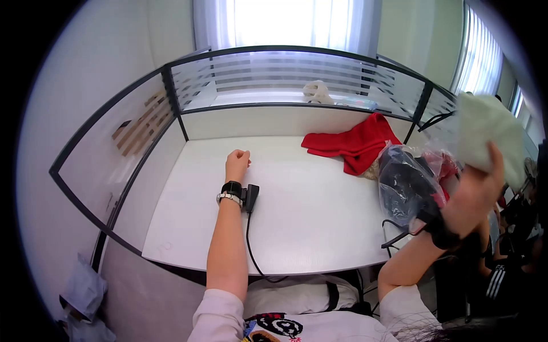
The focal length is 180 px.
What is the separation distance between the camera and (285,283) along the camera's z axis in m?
0.41

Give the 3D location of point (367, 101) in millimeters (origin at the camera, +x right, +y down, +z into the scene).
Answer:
(431, -421, 763)

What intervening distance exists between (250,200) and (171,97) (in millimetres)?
483

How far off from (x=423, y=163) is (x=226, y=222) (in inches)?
22.64

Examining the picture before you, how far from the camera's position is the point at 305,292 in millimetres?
365

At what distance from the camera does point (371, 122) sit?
567mm

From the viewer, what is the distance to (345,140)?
589 millimetres

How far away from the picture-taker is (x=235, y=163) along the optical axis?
0.47m

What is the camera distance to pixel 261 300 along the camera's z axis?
14.91 inches

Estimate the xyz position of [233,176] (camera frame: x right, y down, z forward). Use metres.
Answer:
(-0.129, -0.016, 0.438)

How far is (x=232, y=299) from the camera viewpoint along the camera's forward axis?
0.24 metres

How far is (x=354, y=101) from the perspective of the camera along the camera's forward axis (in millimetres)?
771

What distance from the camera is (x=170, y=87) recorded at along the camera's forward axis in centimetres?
45.8

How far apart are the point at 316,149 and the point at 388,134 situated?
282mm

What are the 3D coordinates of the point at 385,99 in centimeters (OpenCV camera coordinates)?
(57.8, -47.9, 79.6)

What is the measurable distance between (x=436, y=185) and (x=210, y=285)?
0.62 metres
